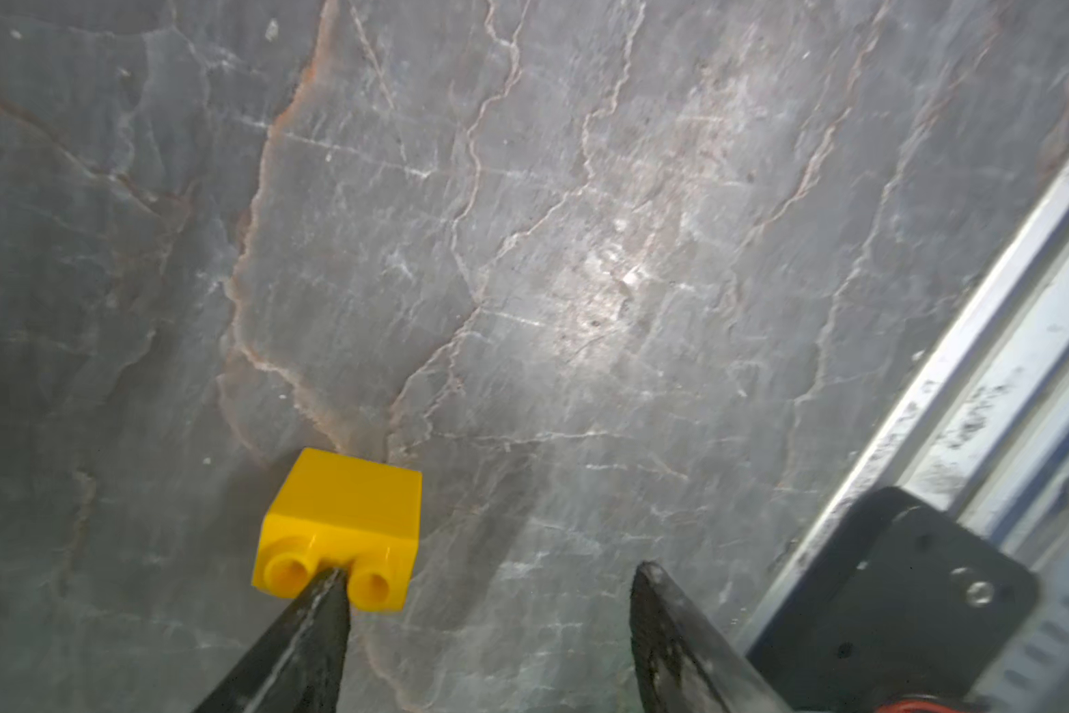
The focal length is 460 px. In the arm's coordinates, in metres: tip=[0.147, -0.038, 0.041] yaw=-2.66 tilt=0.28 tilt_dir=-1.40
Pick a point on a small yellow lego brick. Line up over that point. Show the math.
Small yellow lego brick: pixel (345, 508)
Spot straight below the gripper: (476, 507)
Error right in the image ≈ -0.030 m
Error up in the image ≈ 0.016 m
Image right, in the arm's axes = (cos(yaw), sin(yaw)) = (cos(-2.66), sin(-2.66)) = (-0.886, -0.463)
Image up, in the arm's axes = (-sin(yaw), cos(yaw)) = (0.463, -0.886)
Move = error right × image right + error up × image up = -0.030 × (-0.886, -0.463) + 0.016 × (0.463, -0.886) = (0.034, 0.000) m
Target = tip + move = (0.147, -0.038) + (0.034, 0.000) = (0.181, -0.038) m
Length of the move = √(0.034² + 0.000²) = 0.034 m
Lined up before the move (within 0.02 m)? 0.034 ≥ 0.02, so no
